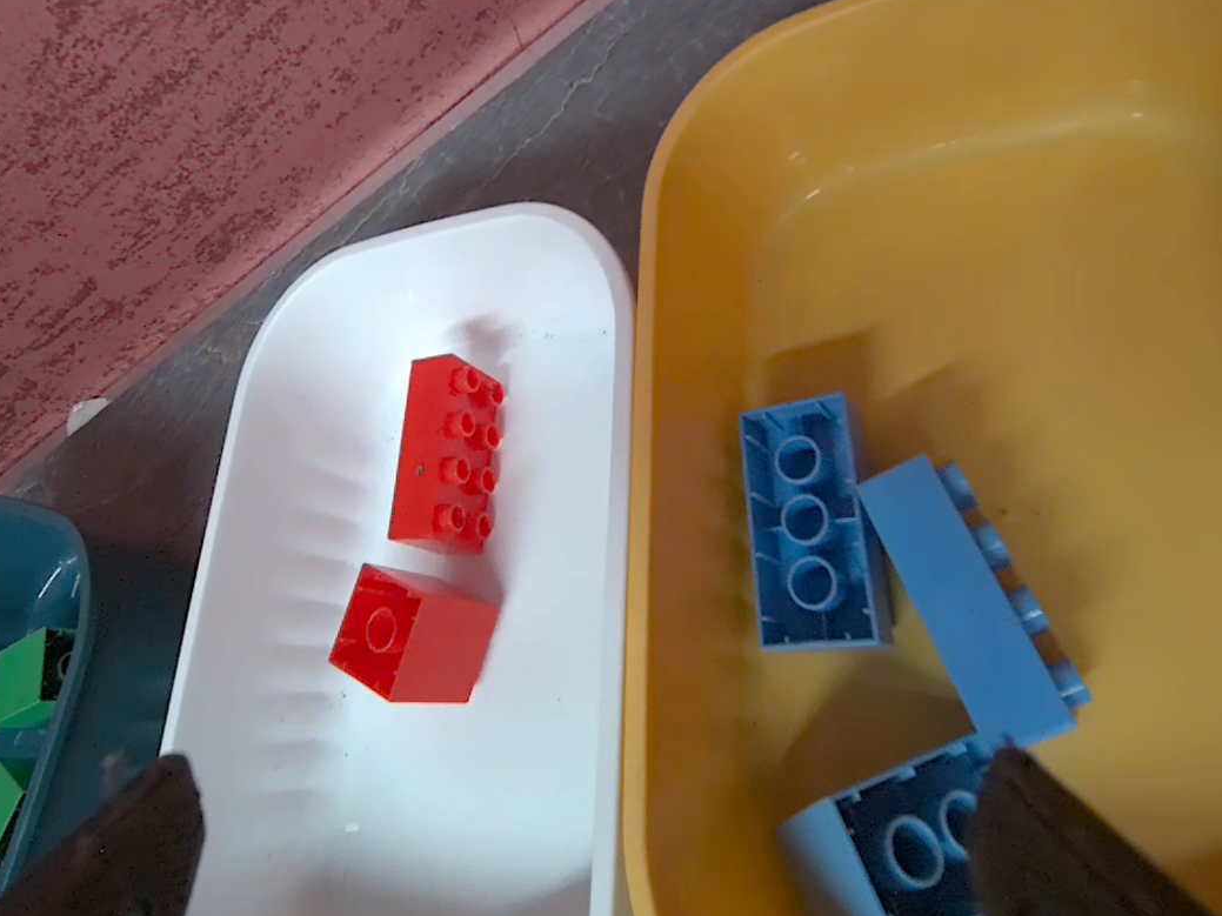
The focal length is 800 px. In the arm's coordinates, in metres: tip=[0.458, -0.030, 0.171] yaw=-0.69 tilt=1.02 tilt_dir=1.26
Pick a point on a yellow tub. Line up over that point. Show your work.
Yellow tub: pixel (1169, 219)
Spot straight below the gripper: (855, 777)
Offset right in the image ~ 0.105 m
Offset up in the image ~ 0.129 m
Image right, in the arm's axes = (cos(yaw), sin(yaw)) = (cos(-0.69), sin(-0.69)) = (0.771, -0.637)
Image up, in the arm's axes = (-sin(yaw), cos(yaw)) = (0.637, 0.771)
Move = offset right * image right + offset up * image up = 0.105 * (0.771, -0.637) + 0.129 * (0.637, 0.771) = (0.163, 0.033) m
Goal = tip + move = (0.458, -0.030) + (0.163, 0.033) = (0.621, 0.003) m
Length of the move = sqrt(0.163**2 + 0.033**2) = 0.166 m
Lined up already (within 0.02 m)? 0.166 >= 0.02, so no
